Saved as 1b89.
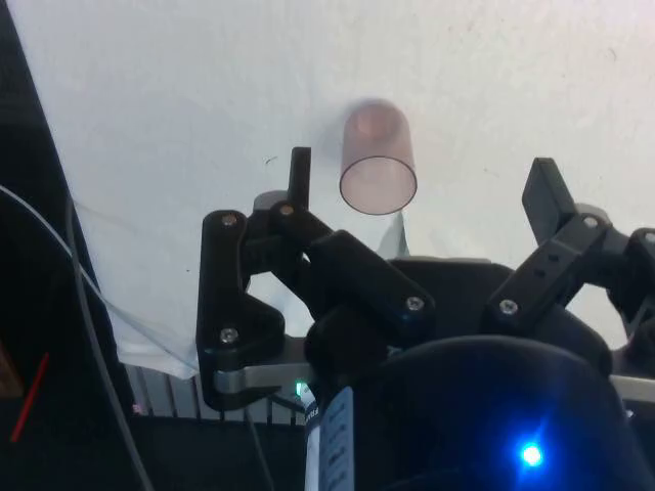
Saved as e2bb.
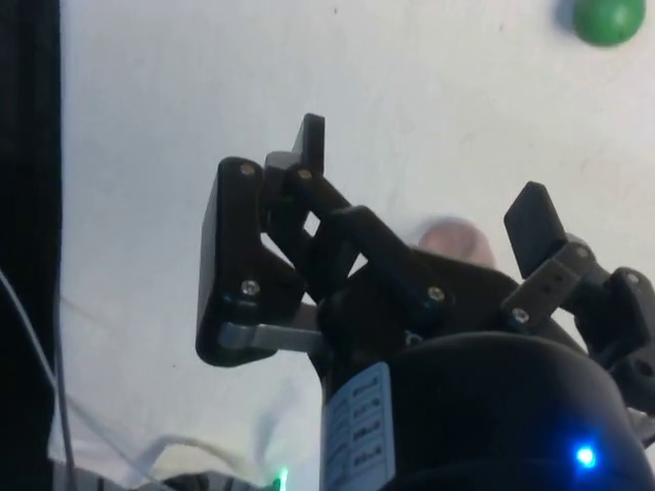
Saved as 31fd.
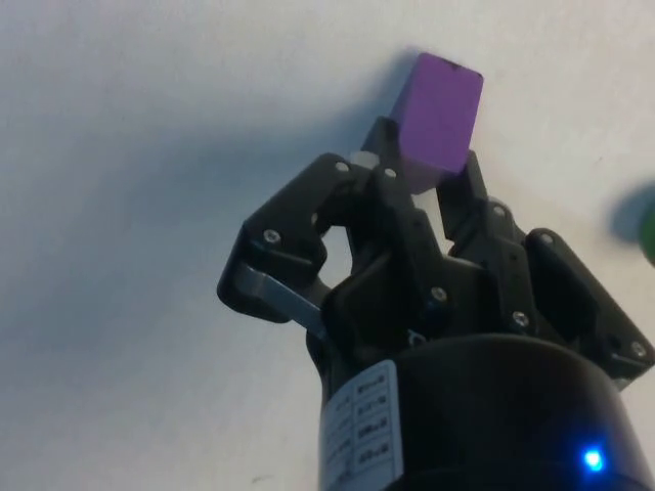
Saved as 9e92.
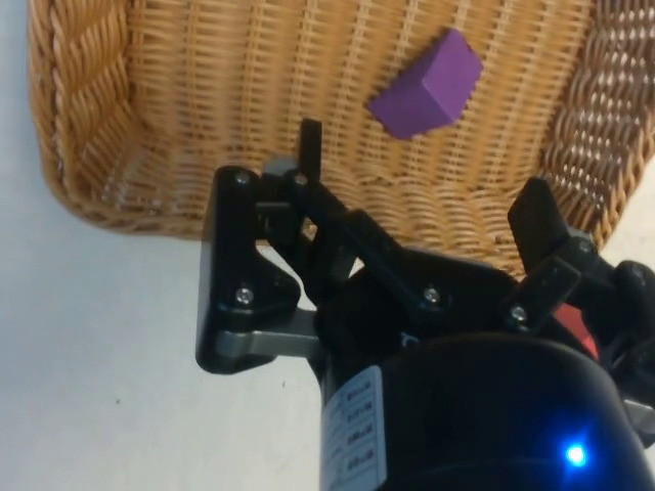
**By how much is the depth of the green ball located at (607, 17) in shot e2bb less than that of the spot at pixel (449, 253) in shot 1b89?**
33.4 centimeters.

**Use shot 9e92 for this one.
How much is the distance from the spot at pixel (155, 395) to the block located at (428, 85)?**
27.5 centimeters.

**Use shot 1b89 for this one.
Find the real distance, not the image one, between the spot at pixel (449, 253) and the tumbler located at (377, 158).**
23.1 centimeters.

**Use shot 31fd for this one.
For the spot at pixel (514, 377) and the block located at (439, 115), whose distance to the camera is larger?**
The block located at (439, 115).

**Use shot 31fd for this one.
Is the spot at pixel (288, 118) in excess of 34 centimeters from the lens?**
Nope.

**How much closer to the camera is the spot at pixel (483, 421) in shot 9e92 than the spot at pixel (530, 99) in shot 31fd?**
15.5 centimeters.

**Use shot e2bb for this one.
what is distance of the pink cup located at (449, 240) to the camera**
52.4 centimeters.

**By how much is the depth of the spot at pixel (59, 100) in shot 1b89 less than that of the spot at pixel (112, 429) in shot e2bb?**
12.3 centimeters.

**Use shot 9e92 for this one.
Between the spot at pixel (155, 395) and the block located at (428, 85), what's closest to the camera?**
The block located at (428, 85).

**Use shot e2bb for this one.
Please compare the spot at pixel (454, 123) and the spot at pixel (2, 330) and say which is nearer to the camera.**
The spot at pixel (454, 123).

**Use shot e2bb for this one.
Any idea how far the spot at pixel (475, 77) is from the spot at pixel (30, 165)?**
35.8 centimeters.

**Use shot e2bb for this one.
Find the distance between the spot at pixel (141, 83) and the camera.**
46.3 centimeters.

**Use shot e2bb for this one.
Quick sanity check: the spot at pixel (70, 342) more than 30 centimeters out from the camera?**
Yep.

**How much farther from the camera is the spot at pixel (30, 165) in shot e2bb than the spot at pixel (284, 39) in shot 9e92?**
19.6 centimeters.

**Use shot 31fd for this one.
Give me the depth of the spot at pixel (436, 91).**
24.4 centimeters.

